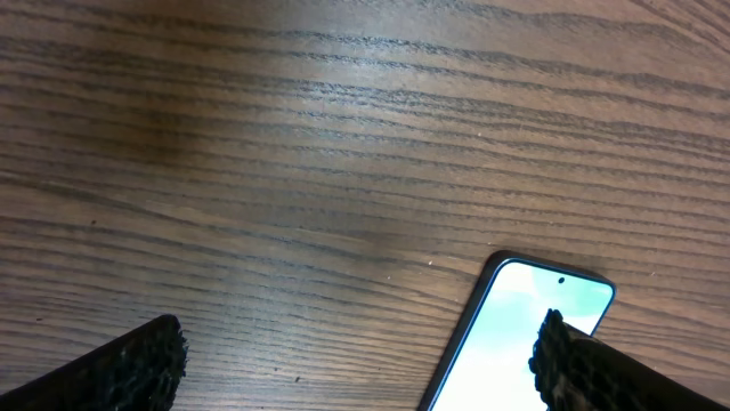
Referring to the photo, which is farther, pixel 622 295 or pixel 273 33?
pixel 622 295

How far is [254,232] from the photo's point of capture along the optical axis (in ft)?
0.46

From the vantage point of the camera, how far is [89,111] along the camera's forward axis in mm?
114

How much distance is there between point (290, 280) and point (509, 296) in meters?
0.10

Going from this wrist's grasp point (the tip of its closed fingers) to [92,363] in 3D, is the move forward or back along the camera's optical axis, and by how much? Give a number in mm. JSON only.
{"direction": "back", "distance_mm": 28}

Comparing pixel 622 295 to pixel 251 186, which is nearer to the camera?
pixel 251 186

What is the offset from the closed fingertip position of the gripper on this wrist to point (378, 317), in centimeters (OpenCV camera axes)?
(0.7, 1.6, 7.2)

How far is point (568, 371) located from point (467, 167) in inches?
3.43

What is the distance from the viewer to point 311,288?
154mm

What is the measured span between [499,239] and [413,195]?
0.05 meters

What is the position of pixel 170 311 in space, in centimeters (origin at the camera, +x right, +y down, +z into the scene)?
(-7.6, 4.0, 14.3)

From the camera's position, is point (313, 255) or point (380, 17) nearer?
point (380, 17)

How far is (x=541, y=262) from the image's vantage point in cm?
17.4

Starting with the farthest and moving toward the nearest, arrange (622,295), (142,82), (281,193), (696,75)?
(622,295)
(696,75)
(281,193)
(142,82)

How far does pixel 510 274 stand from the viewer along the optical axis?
16.8cm

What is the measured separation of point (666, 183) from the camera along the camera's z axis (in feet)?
0.60

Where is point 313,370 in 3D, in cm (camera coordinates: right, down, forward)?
(-2.4, 7.5, 16.9)

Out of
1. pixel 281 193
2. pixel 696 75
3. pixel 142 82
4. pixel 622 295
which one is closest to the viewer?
pixel 142 82

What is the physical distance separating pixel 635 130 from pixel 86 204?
0.22 m

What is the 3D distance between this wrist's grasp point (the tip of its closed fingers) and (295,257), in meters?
0.06

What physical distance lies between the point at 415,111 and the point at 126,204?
108 millimetres

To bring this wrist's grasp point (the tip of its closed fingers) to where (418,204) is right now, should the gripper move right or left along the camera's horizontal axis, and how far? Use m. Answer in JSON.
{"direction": "right", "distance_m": 0.022}

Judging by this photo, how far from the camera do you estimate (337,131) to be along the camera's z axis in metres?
0.14

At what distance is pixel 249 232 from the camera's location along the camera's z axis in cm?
14.0

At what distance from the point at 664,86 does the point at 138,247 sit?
0.742 ft

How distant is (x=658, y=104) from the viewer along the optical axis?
6.50 inches

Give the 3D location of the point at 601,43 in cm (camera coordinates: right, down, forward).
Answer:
(9.5, -6.6, 14.8)
